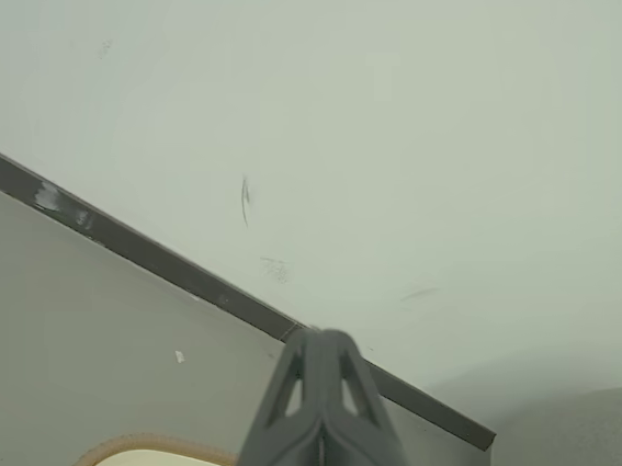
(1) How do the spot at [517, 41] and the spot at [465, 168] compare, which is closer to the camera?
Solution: spot at [517, 41]
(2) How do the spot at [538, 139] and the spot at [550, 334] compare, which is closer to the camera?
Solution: spot at [538, 139]
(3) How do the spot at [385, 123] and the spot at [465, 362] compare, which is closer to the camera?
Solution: spot at [385, 123]
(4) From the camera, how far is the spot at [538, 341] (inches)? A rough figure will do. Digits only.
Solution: 27
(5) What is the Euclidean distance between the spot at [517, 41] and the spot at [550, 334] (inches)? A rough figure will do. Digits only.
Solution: 15
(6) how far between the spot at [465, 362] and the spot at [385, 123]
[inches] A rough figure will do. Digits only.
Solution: 15
